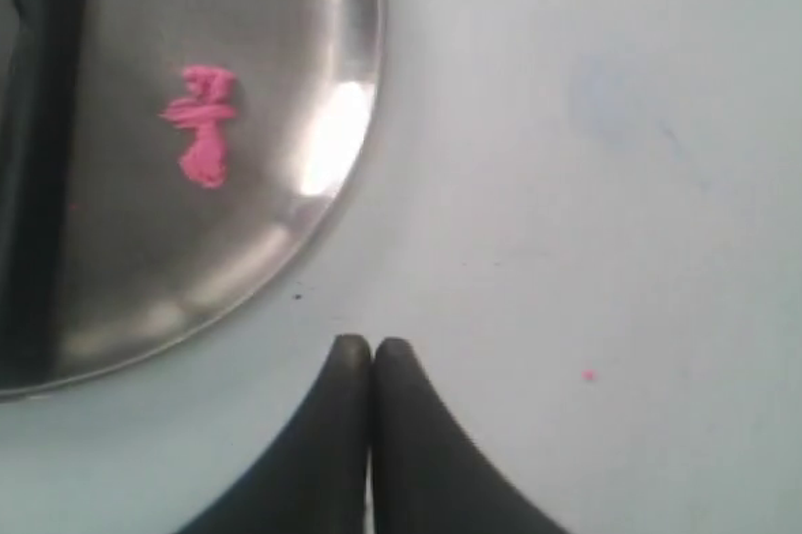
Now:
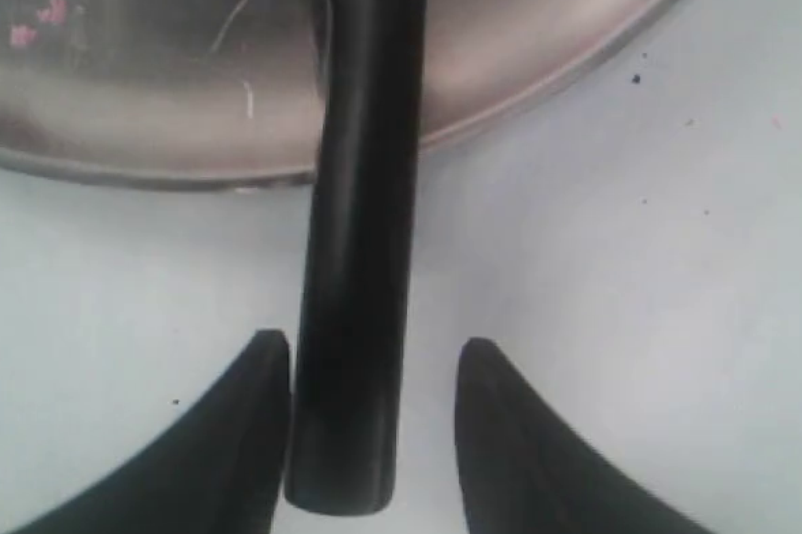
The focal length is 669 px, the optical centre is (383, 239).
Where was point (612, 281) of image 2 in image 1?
hidden
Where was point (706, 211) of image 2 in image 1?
hidden
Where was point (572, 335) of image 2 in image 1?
hidden
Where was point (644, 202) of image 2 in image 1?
hidden
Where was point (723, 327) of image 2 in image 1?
hidden
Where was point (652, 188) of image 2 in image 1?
hidden
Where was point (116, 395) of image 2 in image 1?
out of view
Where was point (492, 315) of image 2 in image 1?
hidden
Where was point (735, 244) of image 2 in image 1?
hidden
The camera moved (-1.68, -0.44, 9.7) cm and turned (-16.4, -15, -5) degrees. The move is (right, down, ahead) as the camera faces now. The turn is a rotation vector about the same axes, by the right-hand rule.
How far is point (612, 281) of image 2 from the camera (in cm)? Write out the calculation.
Same point in image 1: hidden, so can't triangulate
Depth: about 17.7 cm
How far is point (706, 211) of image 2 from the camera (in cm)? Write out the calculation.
Same point in image 1: hidden, so can't triangulate
Depth: about 17.7 cm
